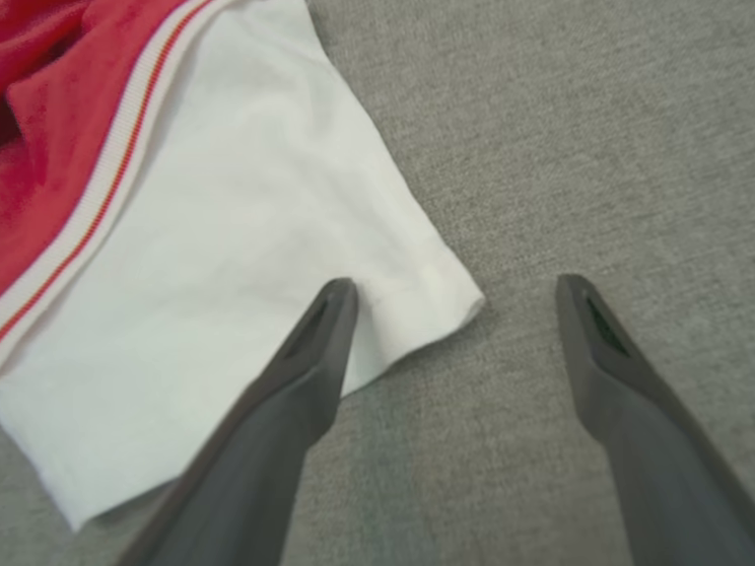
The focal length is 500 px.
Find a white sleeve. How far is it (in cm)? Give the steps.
Position in the image: (272, 209)
Edge pixels: (0, 374), (383, 144)
Size in pixels = √((383 - 0)² + (374 - 144)²) = 447 px
Actual size ≈ 12.0 cm
Distance from the camera = focal length × actual size / size in pixels = 500 × 12.0 / 447 = 13.4 cm
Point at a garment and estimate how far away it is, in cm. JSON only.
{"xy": [92, 196], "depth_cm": 14.5}
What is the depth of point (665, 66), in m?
0.115
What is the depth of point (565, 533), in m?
0.090
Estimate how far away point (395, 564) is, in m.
0.097
